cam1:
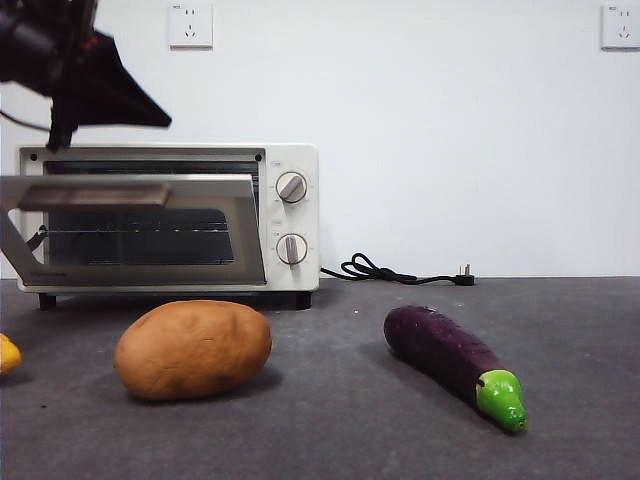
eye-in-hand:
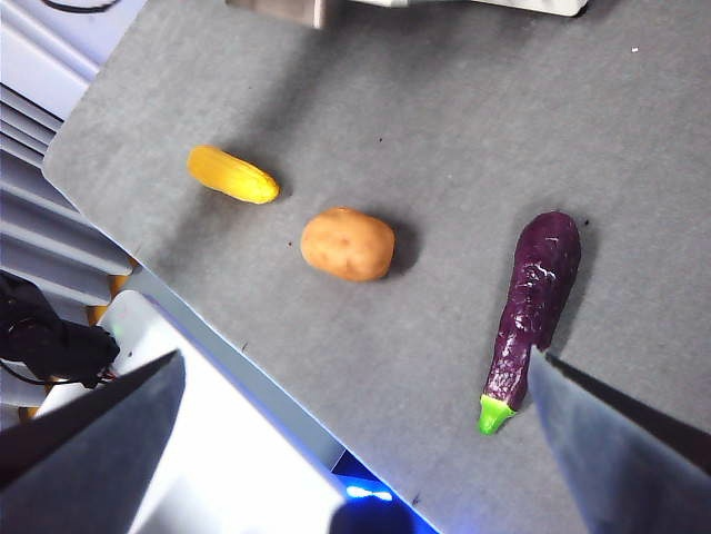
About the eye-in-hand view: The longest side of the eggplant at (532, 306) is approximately 6.0 in.
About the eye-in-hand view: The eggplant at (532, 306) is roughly 1.5 in across.
